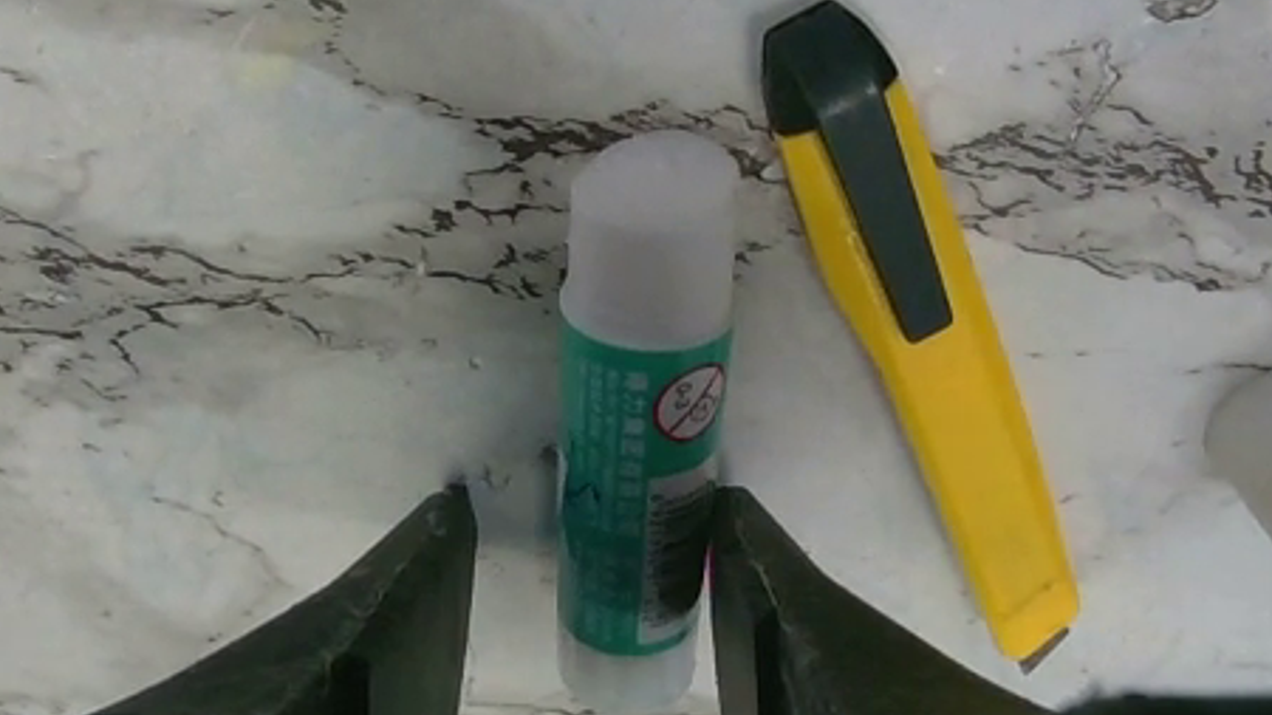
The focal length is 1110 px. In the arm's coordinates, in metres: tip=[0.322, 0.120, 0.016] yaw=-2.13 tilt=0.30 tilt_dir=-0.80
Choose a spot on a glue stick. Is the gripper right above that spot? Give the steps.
Glue stick: at (654, 241)
Going straight down, the gripper lands at: (589, 509)
Offset right in the picture: about 0.008 m
Offset up in the picture: about 0.045 m
Picture right, in the arm's axes = (cos(yaw), sin(yaw)) = (cos(-2.13), sin(-2.13)) = (-0.531, -0.848)
Picture up, in the arm's axes = (-sin(yaw), cos(yaw)) = (0.848, -0.531)
Move = offset right * picture right + offset up * picture up = 0.008 * (-0.531, -0.848) + 0.045 * (0.848, -0.531) = (0.034, -0.031) m
Target = tip + move = (0.322, 0.120) + (0.034, -0.031) = (0.356, 0.089) m
Length of the move = sqrt(0.034^2 + (-0.031)^2) = 0.046 m
Lined up (within 0.02 m)? 0.046 >= 0.02, so no
